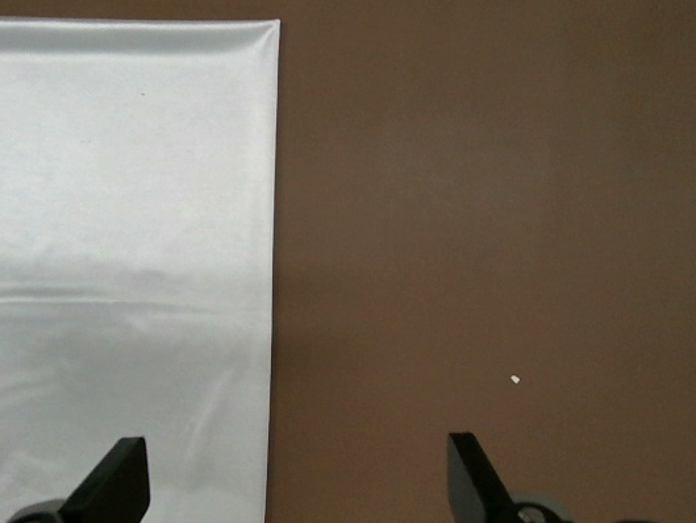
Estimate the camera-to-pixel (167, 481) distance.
I'd say 62.1 centimeters.

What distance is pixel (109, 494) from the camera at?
Its depth is about 12.2 centimeters.

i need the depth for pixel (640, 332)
Around 60.6 centimeters.

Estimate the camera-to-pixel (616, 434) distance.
Maybe 61.6 centimeters.

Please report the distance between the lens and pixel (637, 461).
61.8 centimeters.

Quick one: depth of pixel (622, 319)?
About 60.5 centimeters from the camera.

